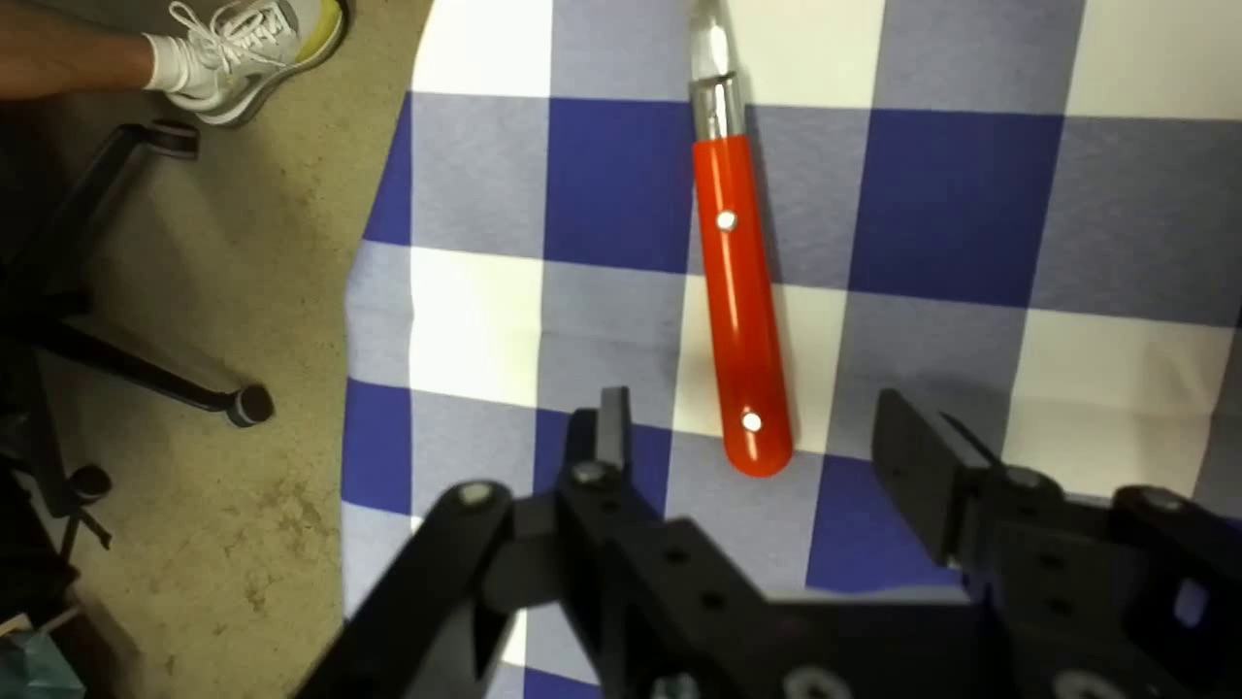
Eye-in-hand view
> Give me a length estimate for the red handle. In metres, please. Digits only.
0.086
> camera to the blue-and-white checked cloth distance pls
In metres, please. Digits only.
0.161
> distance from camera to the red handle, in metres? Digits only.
0.179
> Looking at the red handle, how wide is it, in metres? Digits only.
0.015
